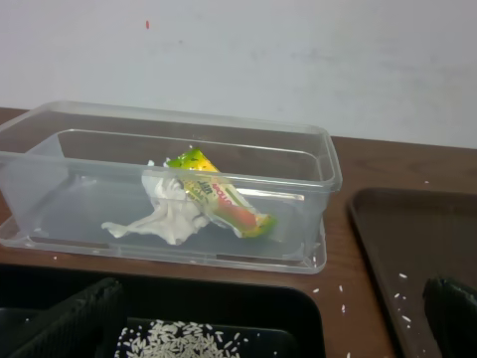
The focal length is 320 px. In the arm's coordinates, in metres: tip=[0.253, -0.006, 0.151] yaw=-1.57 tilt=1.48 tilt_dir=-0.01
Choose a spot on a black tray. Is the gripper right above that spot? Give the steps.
Black tray: at (3, 292)
Where the gripper would land: below the picture
Gap right in the picture ≈ -0.194 m
Gap up in the picture ≈ 0.104 m
Picture right, in the arm's axes = (cos(yaw), sin(yaw)) = (cos(-1.57), sin(-1.57)) = (0.001, -1.000)
Picture up, in the arm's axes = (-sin(yaw), cos(yaw)) = (1.000, 0.001)
Move = gap right × picture right + gap up × picture up = -0.194 × (0.001, -1.000) + 0.104 × (1.000, 0.001) = (0.104, 0.194) m
New position = tip + move = (0.253, -0.006) + (0.104, 0.194) = (0.357, 0.188) m
Length of the move = √(0.104² + 0.194²) = 0.220 m
Lined up (within 0.02 m)? 0.220 ≥ 0.02, so no
